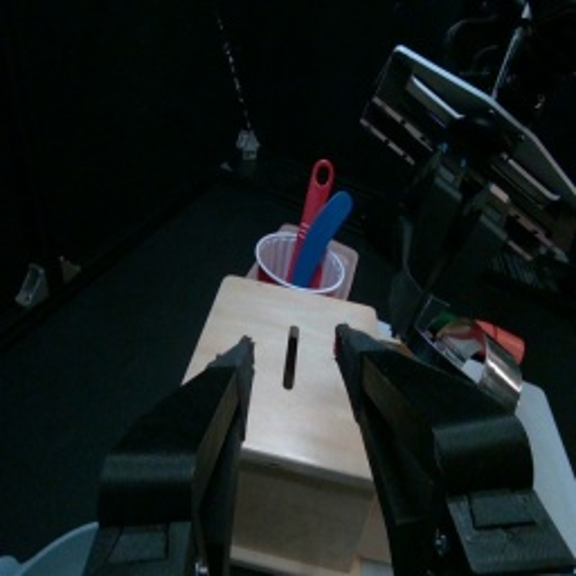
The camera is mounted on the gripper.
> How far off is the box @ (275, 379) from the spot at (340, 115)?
733 mm
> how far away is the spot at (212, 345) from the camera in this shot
272 mm
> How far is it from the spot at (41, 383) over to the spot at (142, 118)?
329 mm
